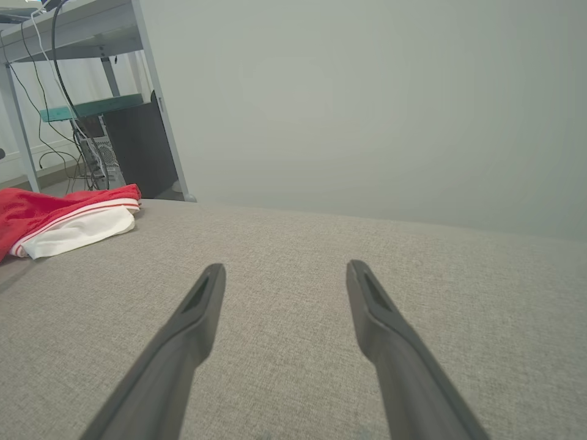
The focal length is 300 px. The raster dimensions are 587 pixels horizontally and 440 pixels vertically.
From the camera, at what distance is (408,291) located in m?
0.22

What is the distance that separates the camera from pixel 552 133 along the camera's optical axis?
1.612 feet

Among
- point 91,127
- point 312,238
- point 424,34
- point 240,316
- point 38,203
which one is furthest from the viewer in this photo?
point 91,127

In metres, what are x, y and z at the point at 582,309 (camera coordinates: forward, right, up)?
(0.195, 0.191, -0.059)

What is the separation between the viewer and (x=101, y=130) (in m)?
1.27

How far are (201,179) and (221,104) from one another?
21.7cm

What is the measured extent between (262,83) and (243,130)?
113 mm

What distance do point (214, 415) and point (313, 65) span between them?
606mm

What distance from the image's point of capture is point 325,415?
142 mm

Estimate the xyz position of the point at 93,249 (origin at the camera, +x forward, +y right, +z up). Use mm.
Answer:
(328, -225, -33)

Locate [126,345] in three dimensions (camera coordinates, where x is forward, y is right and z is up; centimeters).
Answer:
(19.3, -11.3, -8.5)

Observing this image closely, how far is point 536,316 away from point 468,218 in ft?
1.46

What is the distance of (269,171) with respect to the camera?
73.7 cm

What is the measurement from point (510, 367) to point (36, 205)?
0.51m

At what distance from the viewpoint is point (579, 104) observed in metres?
0.46

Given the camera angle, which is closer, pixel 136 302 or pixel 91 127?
pixel 136 302

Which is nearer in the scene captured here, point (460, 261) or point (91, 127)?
point (460, 261)

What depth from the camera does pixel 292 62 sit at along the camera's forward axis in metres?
0.61

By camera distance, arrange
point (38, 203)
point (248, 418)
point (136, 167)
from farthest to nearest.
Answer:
point (136, 167), point (38, 203), point (248, 418)

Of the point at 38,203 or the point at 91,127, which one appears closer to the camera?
the point at 38,203

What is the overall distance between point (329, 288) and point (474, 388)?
110mm

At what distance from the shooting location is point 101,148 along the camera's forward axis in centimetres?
129.8

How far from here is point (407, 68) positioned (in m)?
0.54
